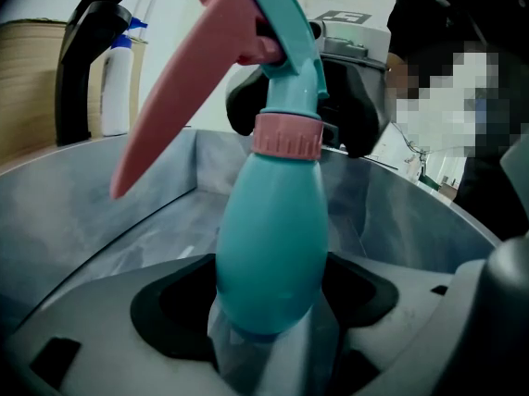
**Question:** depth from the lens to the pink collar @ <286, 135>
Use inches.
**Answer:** roughly 2.2 inches

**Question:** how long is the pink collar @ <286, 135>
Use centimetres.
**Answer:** roughly 3.0 centimetres

